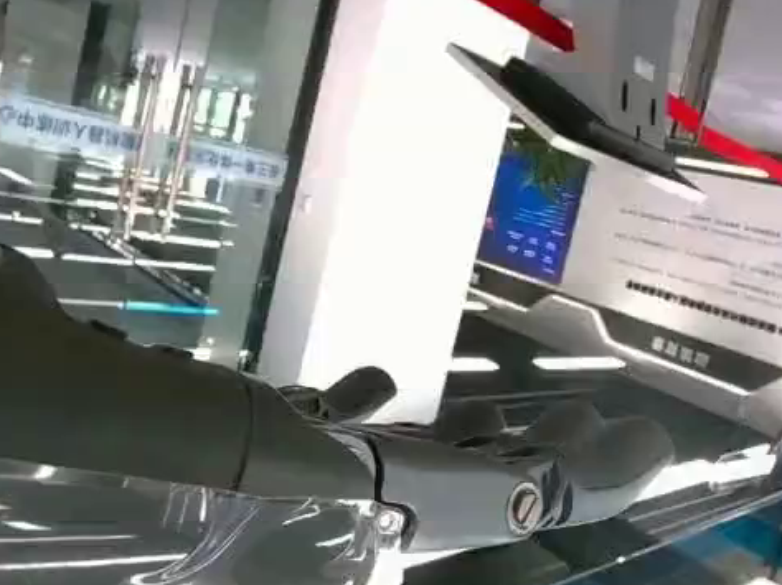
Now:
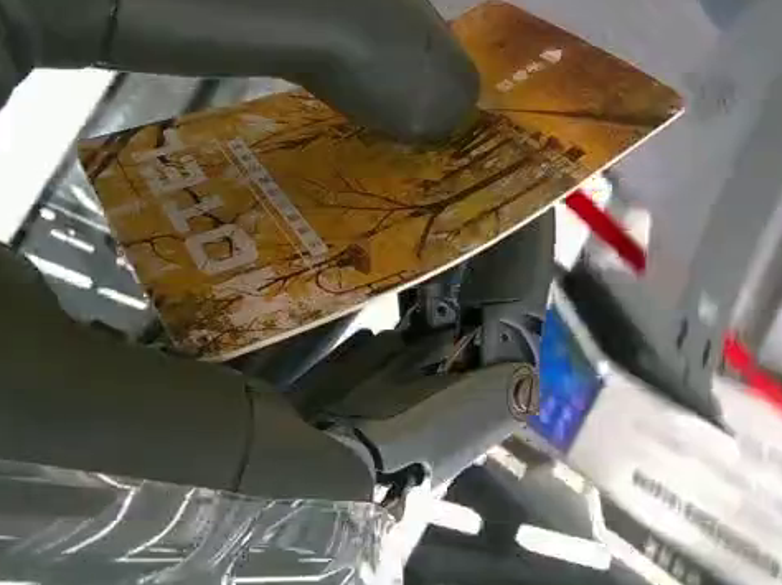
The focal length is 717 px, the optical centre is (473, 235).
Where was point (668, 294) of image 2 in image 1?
[601, 60]
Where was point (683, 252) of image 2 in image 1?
[605, 21]
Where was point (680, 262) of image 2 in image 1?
[604, 30]
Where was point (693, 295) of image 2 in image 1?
[627, 59]
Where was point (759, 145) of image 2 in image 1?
out of view
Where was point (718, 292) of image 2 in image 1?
[650, 52]
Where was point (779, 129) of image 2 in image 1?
out of view
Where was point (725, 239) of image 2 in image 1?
out of view
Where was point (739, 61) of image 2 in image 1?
out of view
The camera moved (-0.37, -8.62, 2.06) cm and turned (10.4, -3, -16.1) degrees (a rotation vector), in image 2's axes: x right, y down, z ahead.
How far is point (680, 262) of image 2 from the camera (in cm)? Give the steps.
Match in image 1: (604, 30)
Lens distortion: small
Without the rotation = (604, 30) rotated by (-10.4, 3, 16.1) degrees = (671, 210)
Shift in y = 210 - 262 = -52 px
Pixels from centre = 210 - 235 = -25 px
Depth = (focal length · move down - pixels from centre · move ahead) / shift = (717 · (-8.62) - (-25) · 2.06) / (-52) = (-6180.54 - (-51.5)) / (-52) = -6129.04 / (-52) = 117.9 cm
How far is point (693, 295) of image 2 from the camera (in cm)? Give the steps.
Match in image 1: (627, 59)
Lens distortion: small
Without the rotation = (627, 59) rotated by (-10.4, 3, 16.1) degrees = (687, 243)
Shift in y = 243 - 295 = -52 px
Pixels from centre = 243 - 235 = 8 px
Depth = (focal length · move down - pixels from centre · move ahead) / shift = (717 · (-8.62) - 8 · 2.06) / (-52) = (-6180.54 - 16.48) / (-52) = -6197.02 / (-52) = 119.2 cm
